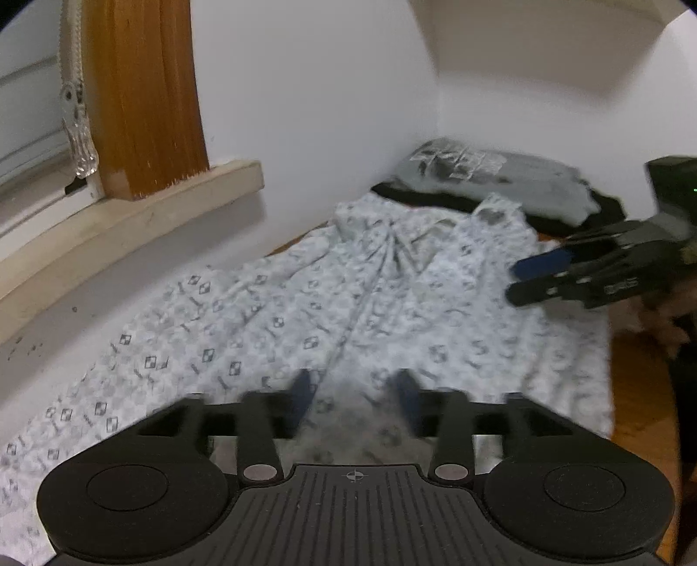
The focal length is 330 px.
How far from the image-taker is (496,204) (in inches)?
13.28

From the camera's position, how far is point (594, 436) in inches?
2.45

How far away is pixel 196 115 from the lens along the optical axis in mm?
221

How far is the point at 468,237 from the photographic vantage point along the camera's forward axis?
286mm

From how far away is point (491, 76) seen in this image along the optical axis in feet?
1.787

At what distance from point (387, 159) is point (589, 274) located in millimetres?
417

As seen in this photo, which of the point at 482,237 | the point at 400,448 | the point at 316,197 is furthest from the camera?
the point at 316,197

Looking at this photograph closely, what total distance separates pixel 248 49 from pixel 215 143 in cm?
10.4

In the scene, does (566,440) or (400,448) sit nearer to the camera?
(566,440)

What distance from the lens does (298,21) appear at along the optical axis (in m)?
0.269

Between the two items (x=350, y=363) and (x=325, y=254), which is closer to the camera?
(x=350, y=363)

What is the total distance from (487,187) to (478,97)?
0.328 meters

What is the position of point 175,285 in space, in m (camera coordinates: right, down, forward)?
(-0.162, -0.010, 0.262)

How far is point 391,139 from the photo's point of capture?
51.2cm

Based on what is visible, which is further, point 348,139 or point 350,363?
point 348,139

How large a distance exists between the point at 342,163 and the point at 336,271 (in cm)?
21.8

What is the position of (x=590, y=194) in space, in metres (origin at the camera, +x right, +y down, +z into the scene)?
(0.403, -0.176, 0.440)

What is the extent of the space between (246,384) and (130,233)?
134 millimetres

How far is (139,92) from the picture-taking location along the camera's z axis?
0.558 ft

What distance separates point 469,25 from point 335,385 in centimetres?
75.5

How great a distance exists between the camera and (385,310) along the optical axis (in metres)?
0.243

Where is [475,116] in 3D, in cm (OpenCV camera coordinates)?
(26.5, -40.2, 61.6)

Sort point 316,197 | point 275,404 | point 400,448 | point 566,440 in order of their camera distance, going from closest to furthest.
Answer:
point 566,440
point 275,404
point 400,448
point 316,197
